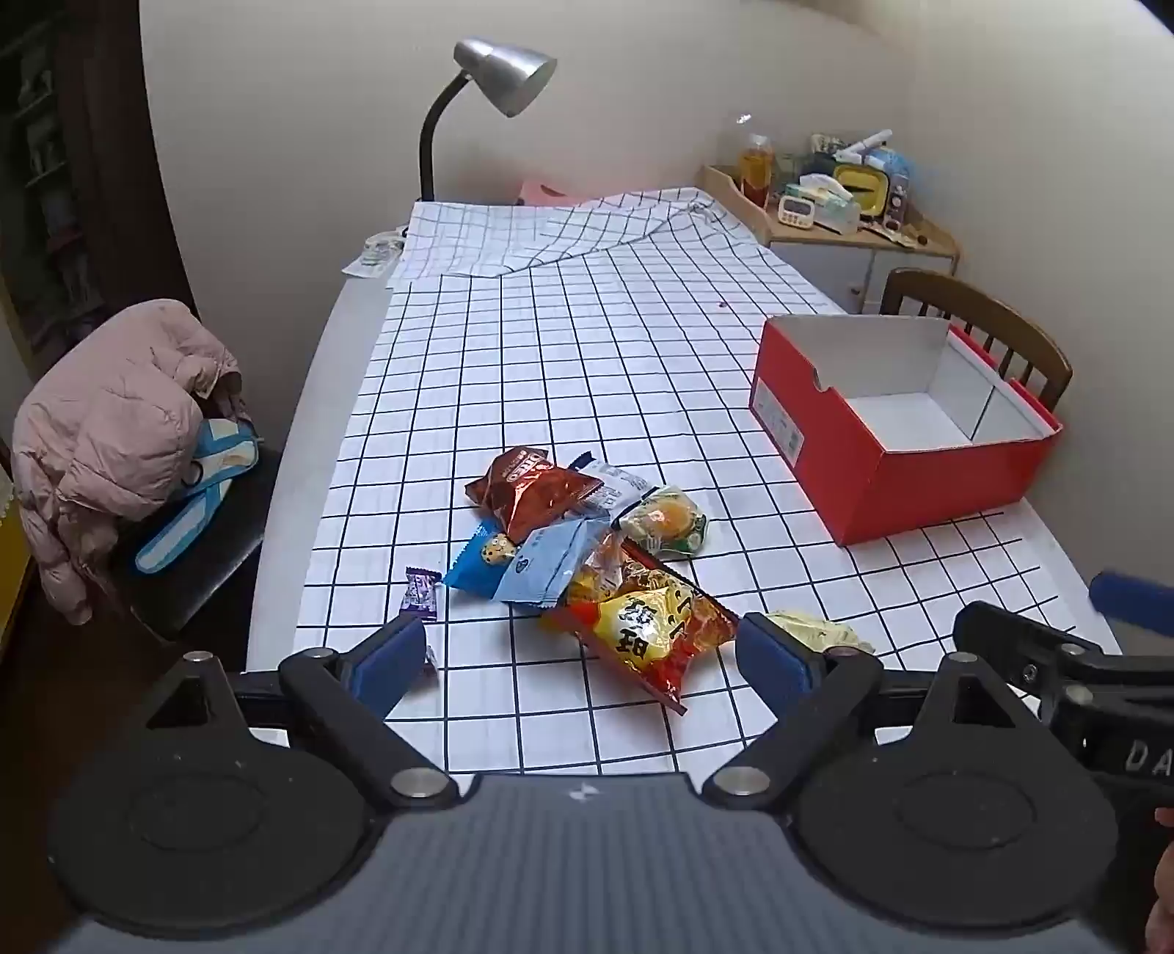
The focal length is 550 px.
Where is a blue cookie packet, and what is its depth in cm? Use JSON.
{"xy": [486, 555], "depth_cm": 38.9}
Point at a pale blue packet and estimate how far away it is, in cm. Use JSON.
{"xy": [552, 555], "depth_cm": 35.6}
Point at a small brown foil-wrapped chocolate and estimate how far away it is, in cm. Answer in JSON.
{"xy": [523, 488], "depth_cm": 41.5}
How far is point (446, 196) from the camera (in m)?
1.081
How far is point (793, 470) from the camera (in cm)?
50.6
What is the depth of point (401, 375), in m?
0.641
